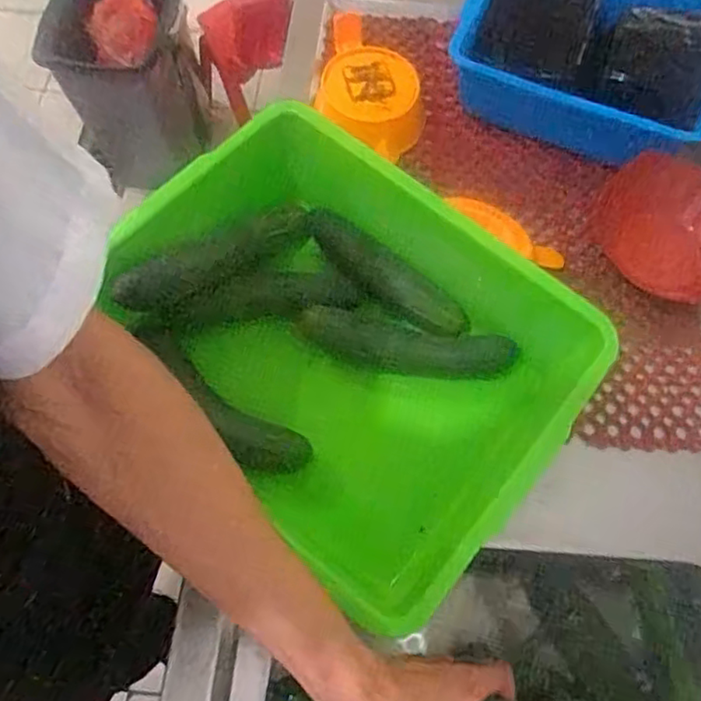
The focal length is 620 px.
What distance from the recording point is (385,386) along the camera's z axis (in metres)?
0.617

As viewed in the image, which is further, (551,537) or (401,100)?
(401,100)

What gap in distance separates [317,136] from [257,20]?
1.016m

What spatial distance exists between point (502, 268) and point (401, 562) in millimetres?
298

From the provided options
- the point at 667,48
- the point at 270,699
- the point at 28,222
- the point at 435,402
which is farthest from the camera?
the point at 667,48

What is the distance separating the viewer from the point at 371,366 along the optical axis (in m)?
0.616

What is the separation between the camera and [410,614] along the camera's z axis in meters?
0.430

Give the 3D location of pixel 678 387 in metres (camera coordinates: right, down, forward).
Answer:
(0.345, 0.039, 0.624)

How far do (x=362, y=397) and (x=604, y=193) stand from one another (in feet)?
1.235

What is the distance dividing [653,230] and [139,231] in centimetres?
53.3

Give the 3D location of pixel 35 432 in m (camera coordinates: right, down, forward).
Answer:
(-0.166, 0.044, 0.350)

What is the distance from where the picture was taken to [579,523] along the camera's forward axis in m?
0.578

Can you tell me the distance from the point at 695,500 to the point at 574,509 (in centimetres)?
11.9

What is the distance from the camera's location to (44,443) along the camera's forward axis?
1.155 ft

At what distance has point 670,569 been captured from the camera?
55.6cm

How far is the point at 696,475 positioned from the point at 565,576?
167 millimetres

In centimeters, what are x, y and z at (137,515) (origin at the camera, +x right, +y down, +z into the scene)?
(-12.0, 9.4, 36.8)

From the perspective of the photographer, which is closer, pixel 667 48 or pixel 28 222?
pixel 28 222

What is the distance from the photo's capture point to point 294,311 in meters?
0.612

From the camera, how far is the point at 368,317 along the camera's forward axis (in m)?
0.619

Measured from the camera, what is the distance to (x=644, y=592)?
1.824 ft

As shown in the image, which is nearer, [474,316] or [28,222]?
[28,222]

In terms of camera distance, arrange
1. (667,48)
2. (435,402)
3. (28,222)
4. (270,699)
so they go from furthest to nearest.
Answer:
(667,48) > (435,402) > (270,699) > (28,222)
